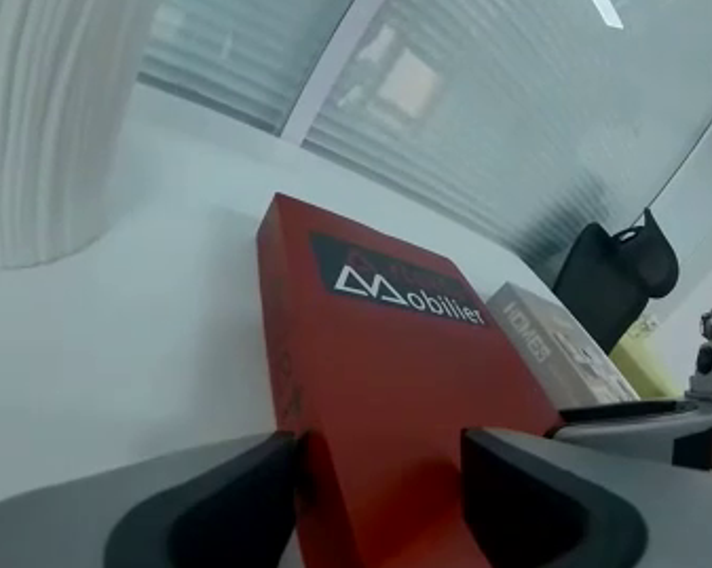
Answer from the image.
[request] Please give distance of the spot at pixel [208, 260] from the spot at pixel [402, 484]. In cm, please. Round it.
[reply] 15 centimeters
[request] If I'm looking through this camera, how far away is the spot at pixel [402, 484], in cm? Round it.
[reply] 9 centimeters
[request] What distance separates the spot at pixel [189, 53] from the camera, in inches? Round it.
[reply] 13 inches
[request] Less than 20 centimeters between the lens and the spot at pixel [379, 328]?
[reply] Yes
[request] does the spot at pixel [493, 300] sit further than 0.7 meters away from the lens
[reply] No
